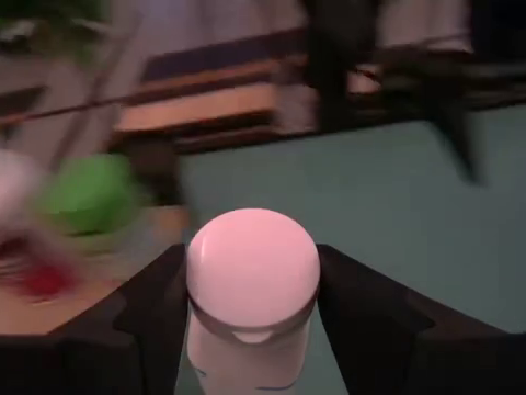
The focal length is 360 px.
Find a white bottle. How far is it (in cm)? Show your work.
Location: (252, 250)
Edge pixels: (191, 301), (315, 301)
Size in the image = 315 - 191 = 124 px
Real size: about 3.1 cm
Distance from the camera = focal length * real size / size in the image = 360 * 3.1 / 124 = 9.0 cm
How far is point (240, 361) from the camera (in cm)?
10.1
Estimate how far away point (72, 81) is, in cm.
277.8
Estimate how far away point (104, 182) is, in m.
0.176
